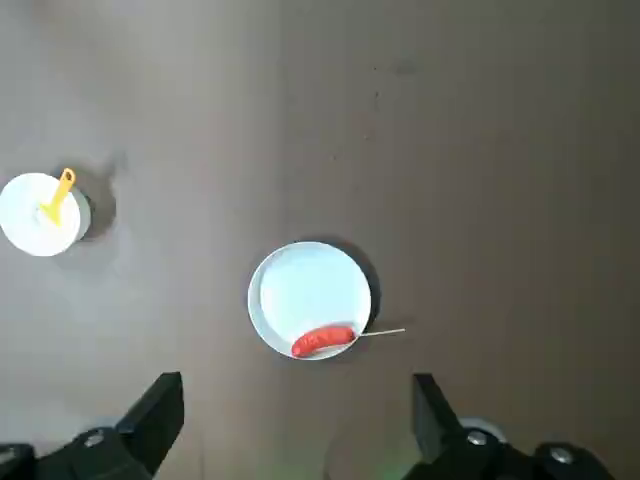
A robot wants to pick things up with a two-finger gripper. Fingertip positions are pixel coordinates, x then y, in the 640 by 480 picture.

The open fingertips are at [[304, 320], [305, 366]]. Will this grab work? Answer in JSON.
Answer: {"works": true}

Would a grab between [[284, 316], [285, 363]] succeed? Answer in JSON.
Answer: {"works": false, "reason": "slips"}

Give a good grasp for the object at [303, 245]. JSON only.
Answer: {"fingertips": [[351, 309], [374, 314]]}

